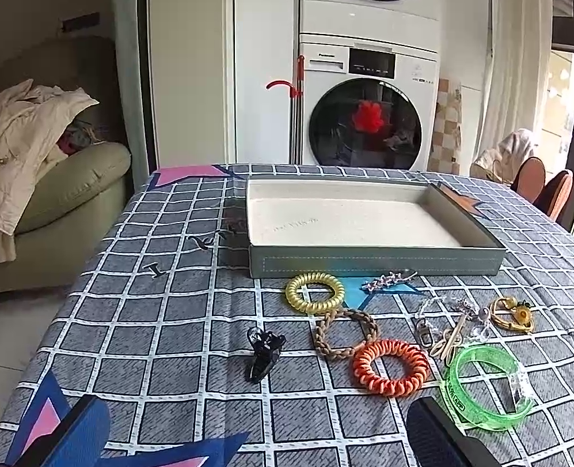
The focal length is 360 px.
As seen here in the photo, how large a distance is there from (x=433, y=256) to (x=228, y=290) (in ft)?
0.68

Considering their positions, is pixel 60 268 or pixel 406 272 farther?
pixel 60 268

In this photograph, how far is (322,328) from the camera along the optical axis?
0.27m

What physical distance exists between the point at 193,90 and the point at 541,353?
3.860 ft

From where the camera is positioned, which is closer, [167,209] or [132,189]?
[167,209]

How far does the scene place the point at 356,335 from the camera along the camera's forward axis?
27.2 cm

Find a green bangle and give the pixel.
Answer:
(486, 387)

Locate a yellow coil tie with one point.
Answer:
[314,292]

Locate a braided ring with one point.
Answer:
(346,332)

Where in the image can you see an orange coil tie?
(392, 367)

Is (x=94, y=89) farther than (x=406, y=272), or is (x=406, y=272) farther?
(x=94, y=89)

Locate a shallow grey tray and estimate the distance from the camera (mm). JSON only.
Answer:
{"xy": [379, 262], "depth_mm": 339}

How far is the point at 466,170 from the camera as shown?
5.396ft

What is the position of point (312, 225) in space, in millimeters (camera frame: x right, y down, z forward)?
(32, -10, 436)

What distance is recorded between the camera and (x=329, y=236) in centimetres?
41.2

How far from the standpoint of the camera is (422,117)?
1430mm

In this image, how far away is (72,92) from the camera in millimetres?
1075

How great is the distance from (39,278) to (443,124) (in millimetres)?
1749

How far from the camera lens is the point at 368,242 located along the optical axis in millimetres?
402

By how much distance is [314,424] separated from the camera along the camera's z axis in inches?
7.65

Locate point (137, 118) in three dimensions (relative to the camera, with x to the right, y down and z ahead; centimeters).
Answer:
(-51.9, -43.2, 115.6)

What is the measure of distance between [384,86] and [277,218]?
117.4 centimetres
